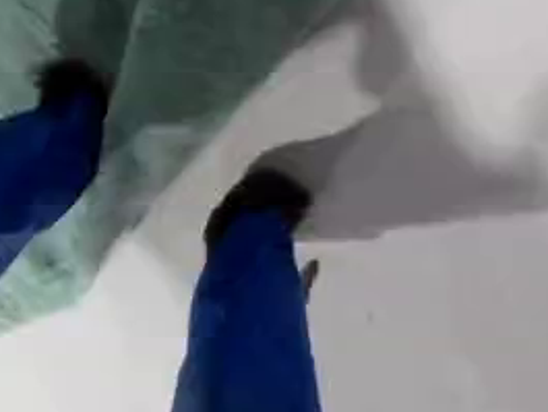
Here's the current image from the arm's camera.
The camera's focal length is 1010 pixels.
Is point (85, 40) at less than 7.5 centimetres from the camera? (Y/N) N.
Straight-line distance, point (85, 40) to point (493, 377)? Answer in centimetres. That's roughly 8.0 centimetres.
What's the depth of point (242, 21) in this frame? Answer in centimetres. Close to 13.3 centimetres.
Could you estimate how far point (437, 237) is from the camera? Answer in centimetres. Somewhere near 14.6 centimetres.
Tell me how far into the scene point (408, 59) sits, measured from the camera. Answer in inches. Around 5.2 inches.
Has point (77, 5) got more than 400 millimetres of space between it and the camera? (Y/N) N.
